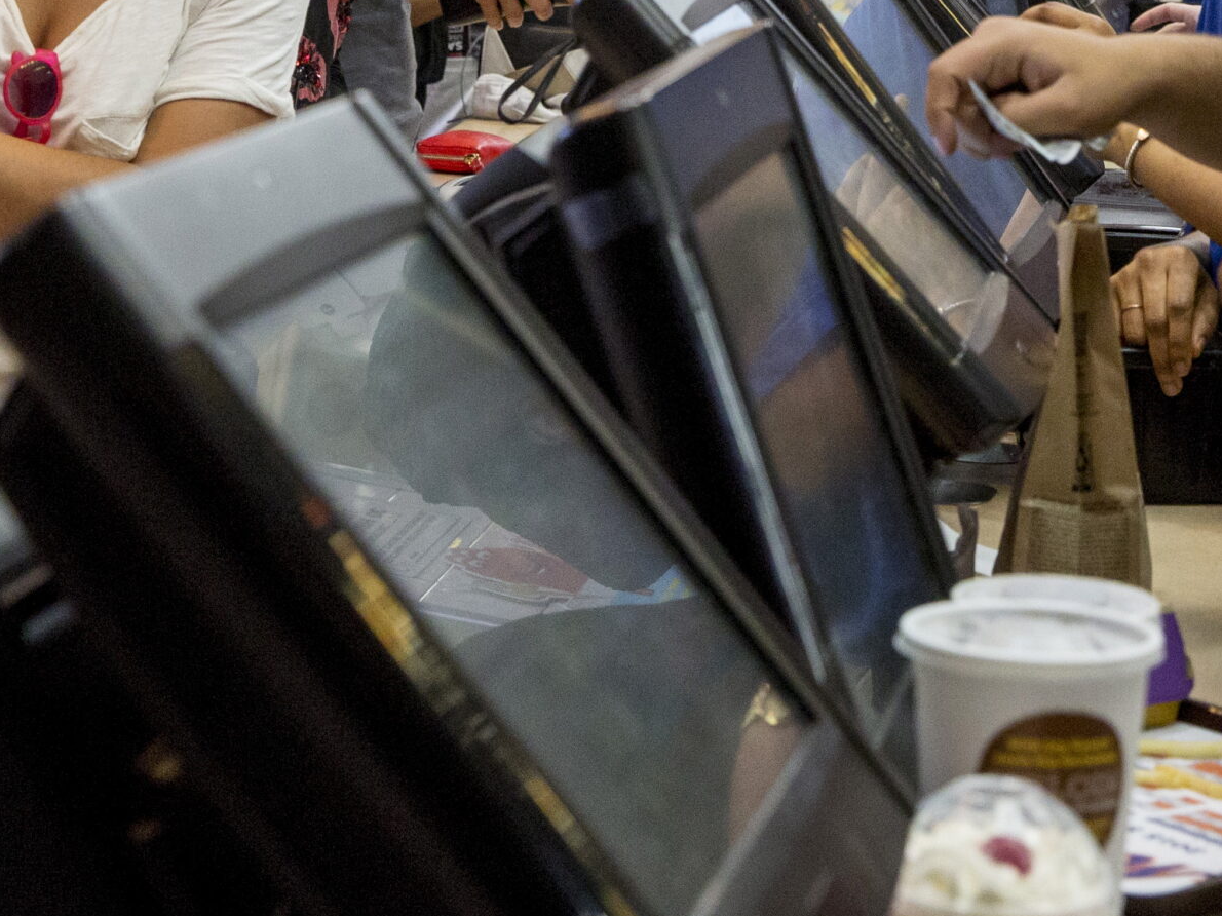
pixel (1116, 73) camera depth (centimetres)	209
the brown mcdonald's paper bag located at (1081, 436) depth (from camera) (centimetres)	192
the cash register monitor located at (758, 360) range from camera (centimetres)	157
